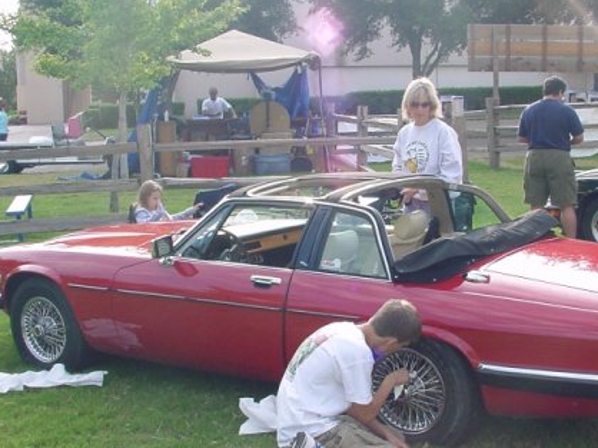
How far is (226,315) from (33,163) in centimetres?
1721

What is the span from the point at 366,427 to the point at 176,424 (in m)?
1.26

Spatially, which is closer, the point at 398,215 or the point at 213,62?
the point at 398,215

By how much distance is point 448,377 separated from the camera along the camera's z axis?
15.9ft

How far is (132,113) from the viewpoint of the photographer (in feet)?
109

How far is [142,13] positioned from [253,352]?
11.7 meters

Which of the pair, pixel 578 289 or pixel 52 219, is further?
pixel 52 219

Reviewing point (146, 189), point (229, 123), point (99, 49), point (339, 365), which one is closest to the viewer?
point (339, 365)

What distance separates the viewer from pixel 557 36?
19.2m

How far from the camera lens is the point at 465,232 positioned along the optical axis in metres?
5.86

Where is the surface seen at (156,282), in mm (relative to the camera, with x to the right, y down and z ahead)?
(-833, 344, 5916)

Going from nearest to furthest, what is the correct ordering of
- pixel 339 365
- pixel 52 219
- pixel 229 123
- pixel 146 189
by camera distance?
pixel 339 365 < pixel 146 189 < pixel 52 219 < pixel 229 123

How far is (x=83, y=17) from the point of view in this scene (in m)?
17.0

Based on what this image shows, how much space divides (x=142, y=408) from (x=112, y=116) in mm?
35518

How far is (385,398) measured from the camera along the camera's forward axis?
15.4 feet

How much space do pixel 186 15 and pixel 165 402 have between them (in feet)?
40.9

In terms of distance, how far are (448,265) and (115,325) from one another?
217cm

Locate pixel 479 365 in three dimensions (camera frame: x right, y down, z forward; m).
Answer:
(0.86, 0.67, 4.73)

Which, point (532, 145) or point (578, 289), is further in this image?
point (532, 145)

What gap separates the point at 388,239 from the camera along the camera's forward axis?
5.37 metres

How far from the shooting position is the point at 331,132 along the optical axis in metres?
20.7

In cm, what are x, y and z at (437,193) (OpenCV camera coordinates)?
(85, -19, 615)

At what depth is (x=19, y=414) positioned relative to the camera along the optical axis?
582cm
